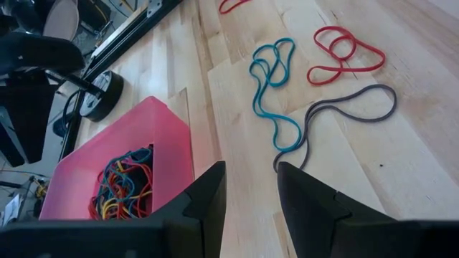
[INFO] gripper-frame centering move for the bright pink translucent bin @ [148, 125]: Left by 13.2 centimetres; down by 5.1 centimetres
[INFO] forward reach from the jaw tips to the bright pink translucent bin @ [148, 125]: 22.4 centimetres
